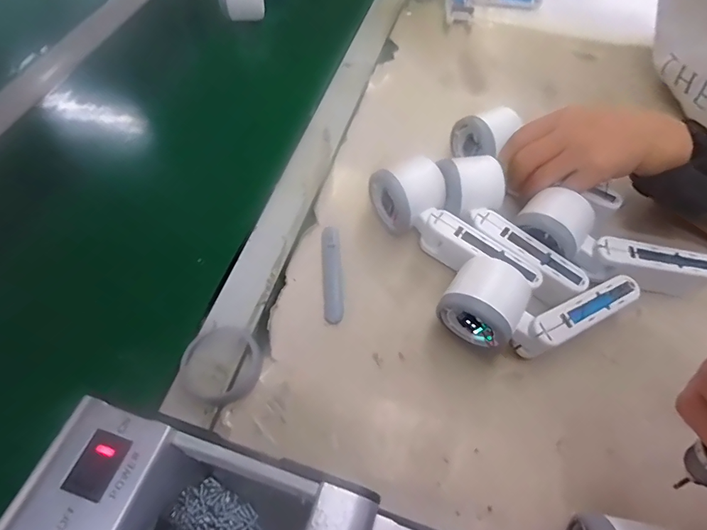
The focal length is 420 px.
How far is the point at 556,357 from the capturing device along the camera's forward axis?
1.106 feet

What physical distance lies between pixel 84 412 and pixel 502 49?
59.6 centimetres

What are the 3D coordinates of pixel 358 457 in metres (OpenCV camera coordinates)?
(0.003, 0.134, 0.294)

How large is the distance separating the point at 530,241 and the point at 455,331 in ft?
0.322

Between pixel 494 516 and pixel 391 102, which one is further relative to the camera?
pixel 391 102

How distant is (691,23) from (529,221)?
1.095 feet

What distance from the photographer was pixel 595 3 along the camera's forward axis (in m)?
0.620

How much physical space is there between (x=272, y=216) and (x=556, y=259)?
9.86 inches

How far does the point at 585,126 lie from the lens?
33.8 cm

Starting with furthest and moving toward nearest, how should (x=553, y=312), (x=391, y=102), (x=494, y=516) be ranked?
(x=391, y=102) → (x=553, y=312) → (x=494, y=516)

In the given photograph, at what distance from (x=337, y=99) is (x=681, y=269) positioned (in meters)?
0.374

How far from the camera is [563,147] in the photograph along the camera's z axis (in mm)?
342

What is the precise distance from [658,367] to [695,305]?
3.21 inches

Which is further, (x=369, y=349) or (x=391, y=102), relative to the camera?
(x=391, y=102)

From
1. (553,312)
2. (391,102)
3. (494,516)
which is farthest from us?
(391,102)

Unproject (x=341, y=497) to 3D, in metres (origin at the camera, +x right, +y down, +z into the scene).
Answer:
(-0.004, 0.084, 0.153)

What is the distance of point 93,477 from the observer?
151mm

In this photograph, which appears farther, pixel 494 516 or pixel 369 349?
pixel 369 349

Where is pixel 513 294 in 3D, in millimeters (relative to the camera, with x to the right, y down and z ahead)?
(122, 22, 321)

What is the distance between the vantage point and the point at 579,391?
321mm

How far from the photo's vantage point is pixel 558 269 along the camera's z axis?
338 mm

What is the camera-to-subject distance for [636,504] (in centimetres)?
27.7

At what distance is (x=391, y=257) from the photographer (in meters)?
0.382
